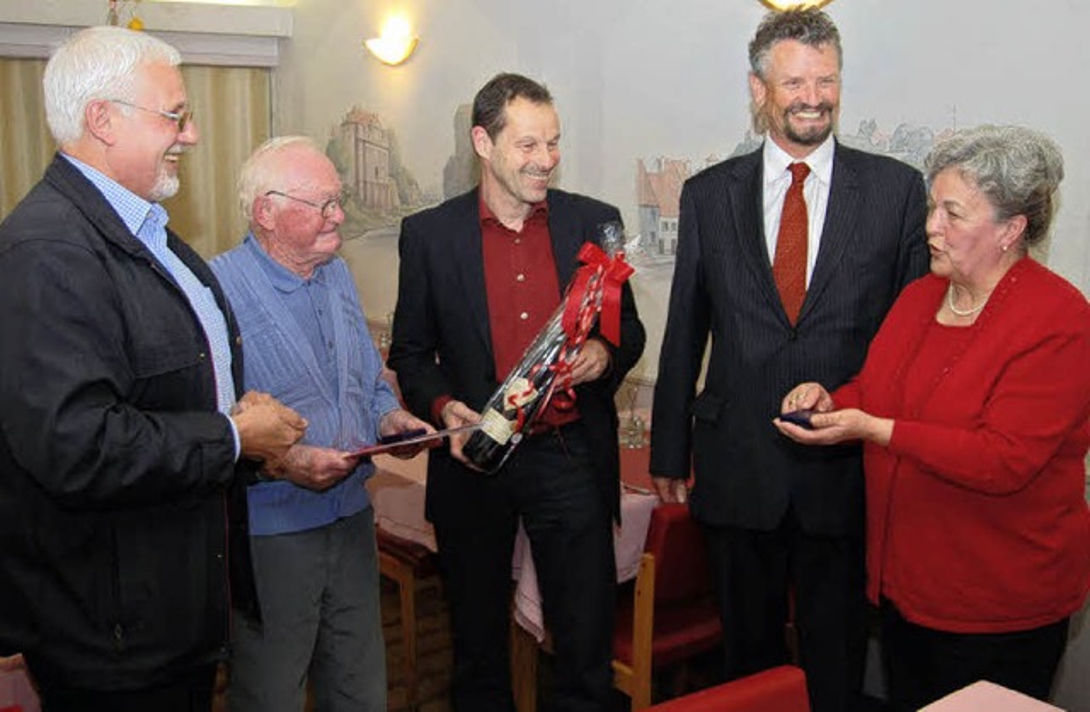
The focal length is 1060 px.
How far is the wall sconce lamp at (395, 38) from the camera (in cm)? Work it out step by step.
Edges: (375, 58), (412, 23)
Actual size: about 31.4 cm
Size in pixels = sqrt((412 - 375)^2 + (58 - 23)^2) = 51 px
Distance = focal length * actual size / size in pixels = 1060 * 31.4 / 51 = 652.6 cm
